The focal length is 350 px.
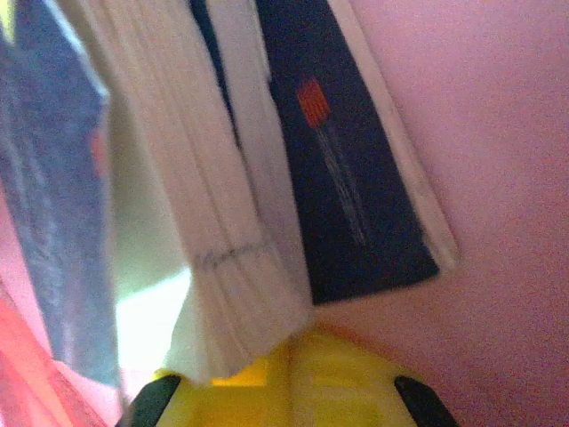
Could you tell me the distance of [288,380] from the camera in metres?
0.063

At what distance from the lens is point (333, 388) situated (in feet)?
0.204

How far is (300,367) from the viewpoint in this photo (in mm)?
68

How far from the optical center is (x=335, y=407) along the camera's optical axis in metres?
0.059

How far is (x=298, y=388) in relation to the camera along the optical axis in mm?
61

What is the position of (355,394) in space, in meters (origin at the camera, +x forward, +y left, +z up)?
(0.060, -0.012, -0.031)

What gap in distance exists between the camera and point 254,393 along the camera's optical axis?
0.195ft

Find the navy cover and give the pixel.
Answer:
[333, 178]

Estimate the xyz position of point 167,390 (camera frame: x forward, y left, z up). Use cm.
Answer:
(6.0, 2.0, -3.0)

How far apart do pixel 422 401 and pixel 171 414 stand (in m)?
0.040

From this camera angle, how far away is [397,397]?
58mm

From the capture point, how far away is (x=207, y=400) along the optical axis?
2.34 inches
